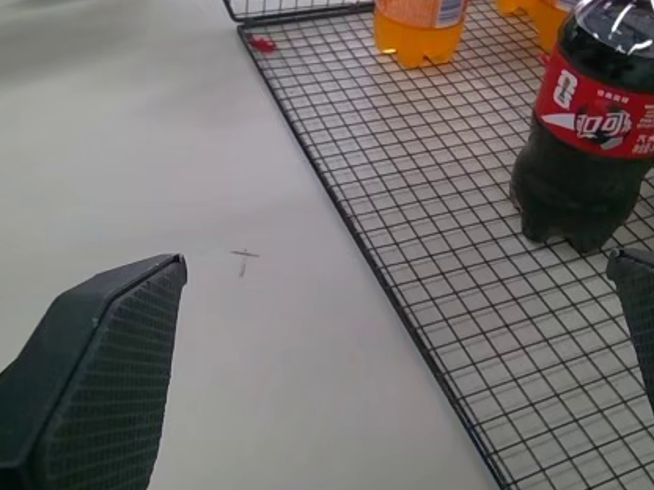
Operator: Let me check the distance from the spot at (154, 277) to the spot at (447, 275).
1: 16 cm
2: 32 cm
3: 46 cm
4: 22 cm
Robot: 4
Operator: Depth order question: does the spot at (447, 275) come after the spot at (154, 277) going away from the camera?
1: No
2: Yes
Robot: 2
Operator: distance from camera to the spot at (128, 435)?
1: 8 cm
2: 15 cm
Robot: 1
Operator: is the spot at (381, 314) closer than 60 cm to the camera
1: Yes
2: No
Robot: 1
